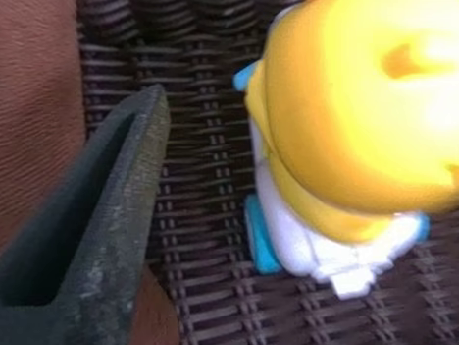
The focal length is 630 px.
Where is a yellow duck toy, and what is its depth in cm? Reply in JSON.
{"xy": [380, 86], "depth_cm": 11.5}
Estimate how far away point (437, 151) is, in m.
0.117
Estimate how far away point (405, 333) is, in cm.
22.8
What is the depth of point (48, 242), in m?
0.088
